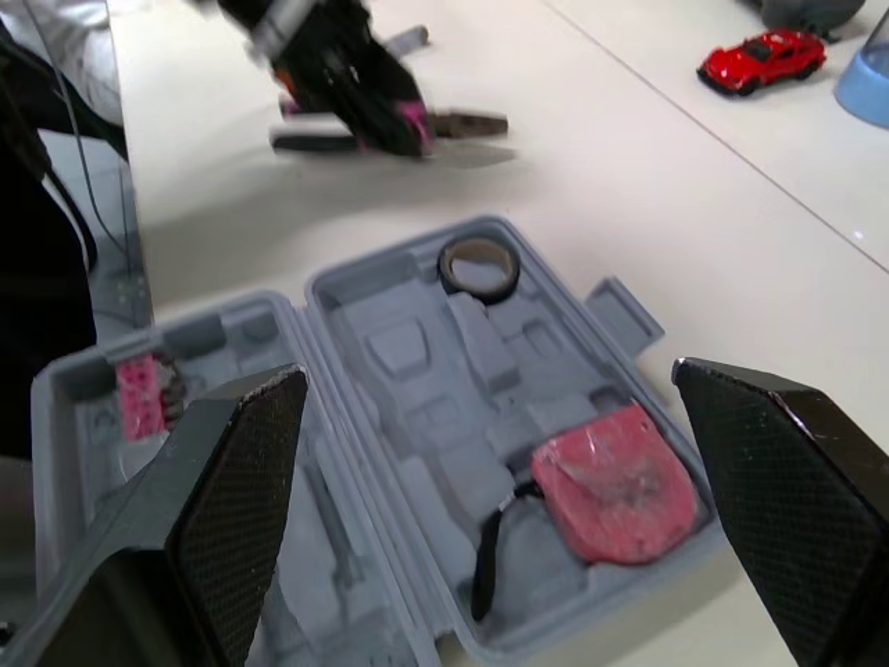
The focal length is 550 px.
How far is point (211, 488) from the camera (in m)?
0.063
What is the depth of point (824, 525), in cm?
6.4
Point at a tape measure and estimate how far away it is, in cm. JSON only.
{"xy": [611, 480], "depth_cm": 21.5}
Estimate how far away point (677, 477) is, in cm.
21.8
